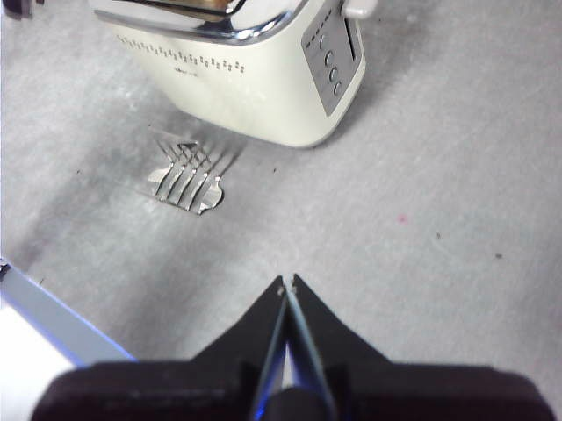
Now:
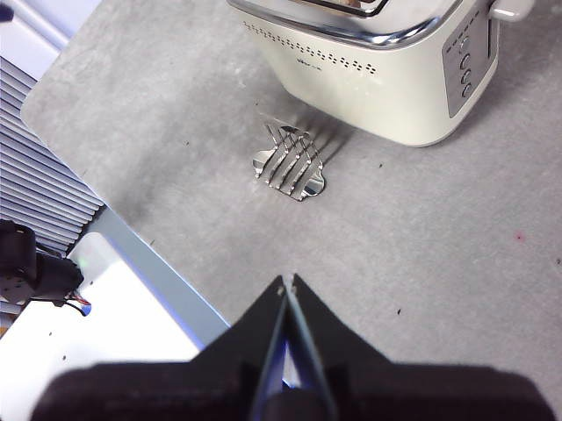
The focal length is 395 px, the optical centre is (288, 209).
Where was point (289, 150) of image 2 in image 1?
[185, 166]
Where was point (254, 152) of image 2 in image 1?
[149, 172]
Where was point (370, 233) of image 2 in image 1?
[269, 236]
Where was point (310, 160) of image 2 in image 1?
[206, 173]
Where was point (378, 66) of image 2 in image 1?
[245, 63]
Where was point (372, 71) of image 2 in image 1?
[242, 69]
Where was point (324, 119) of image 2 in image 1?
[217, 133]
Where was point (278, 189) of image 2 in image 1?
[176, 205]
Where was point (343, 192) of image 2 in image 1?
[241, 200]
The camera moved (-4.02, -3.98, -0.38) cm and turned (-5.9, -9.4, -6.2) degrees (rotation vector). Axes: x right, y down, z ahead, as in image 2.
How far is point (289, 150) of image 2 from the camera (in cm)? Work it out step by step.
Same point in image 1: (185, 166)
Lens distortion: small
Corrected for the turn = (185, 166) rotated by (5.9, 9.4, 6.2) degrees = (258, 119)
Shift in x = 258 - 289 = -31 px
Pixels from centre = 258 - 288 = -30 px
Depth = (focal length * move right - pixels from centre * move ahead) / shift = (395 * (-4.02) - (-30) * (-0.38)) / (-31) = (-1587.9 - 11.4) / (-31) = -1599.3 / (-31) = 51.6 cm
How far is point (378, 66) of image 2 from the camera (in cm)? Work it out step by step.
Same point in image 1: (245, 63)
Lens distortion: small
Corrected for the turn = (245, 63) rotated by (5.9, 9.4, 6.2) degrees = (328, 15)
Shift in y = 15 - 66 = -51 px
Pixels from centre = 15 - 209 = -194 px
Depth = (focal length * move down - pixels from centre * move ahead) / shift = (395 * (-3.98) - (-194) * (-0.38)) / (-51) = (-1572.1 - 73.72) / (-51) = -1645.82 / (-51) = 32.3 cm
